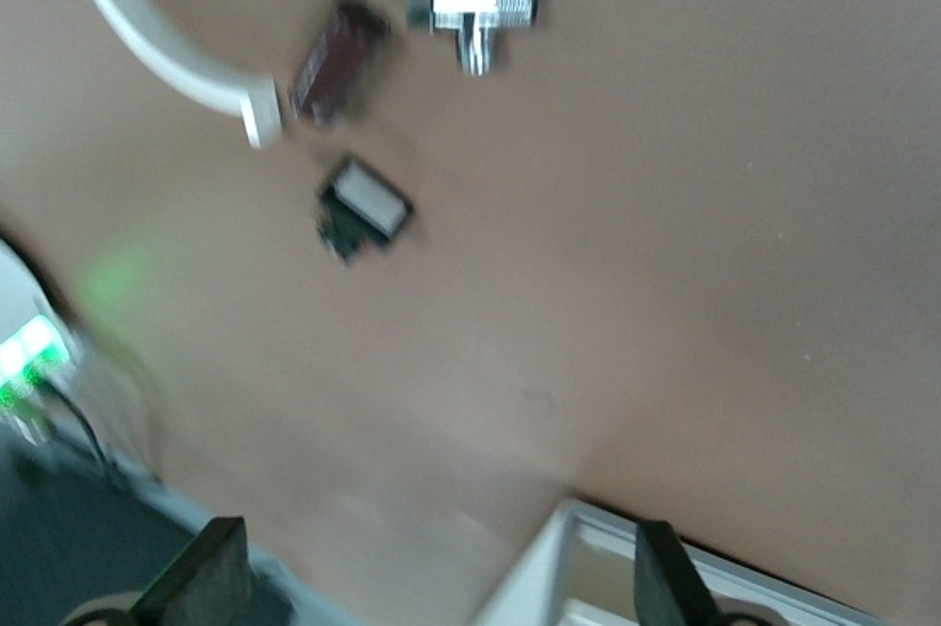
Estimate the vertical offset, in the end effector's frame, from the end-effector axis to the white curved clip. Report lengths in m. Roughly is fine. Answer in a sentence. The tool-frame vertical offset from the gripper line to the white curved clip comes out to 0.17 meters up.
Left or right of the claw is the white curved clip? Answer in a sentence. To reach the white curved clip, the hand has to go left.
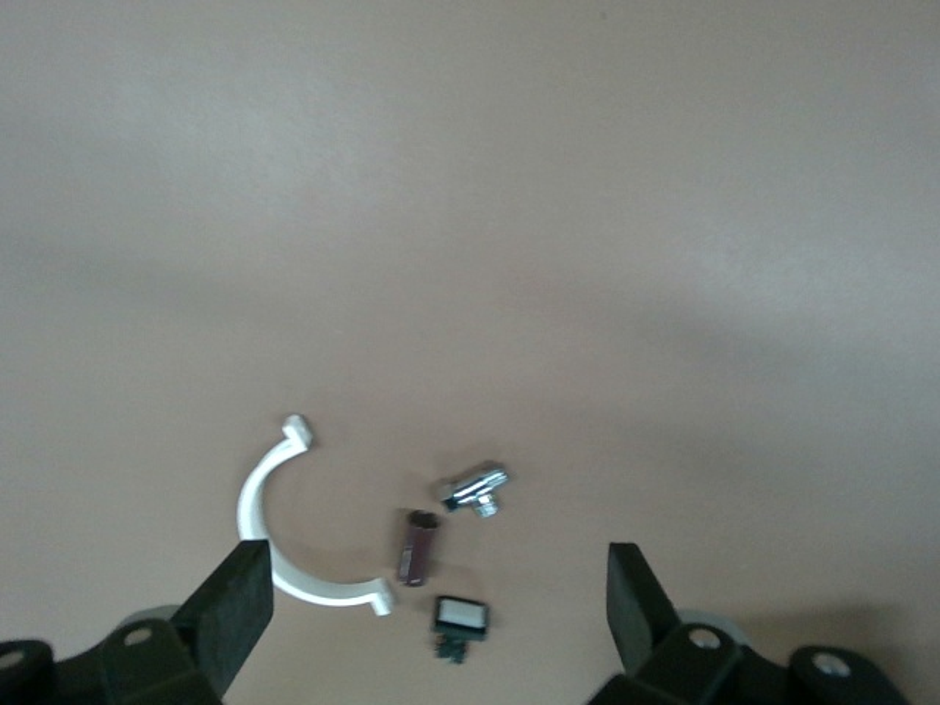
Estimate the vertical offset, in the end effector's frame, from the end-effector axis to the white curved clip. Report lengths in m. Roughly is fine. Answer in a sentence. The tool-frame vertical offset from the gripper line to the white curved clip comes out to 0.18 meters down.
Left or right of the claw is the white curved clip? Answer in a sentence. To reach the white curved clip, the hand has to go left.
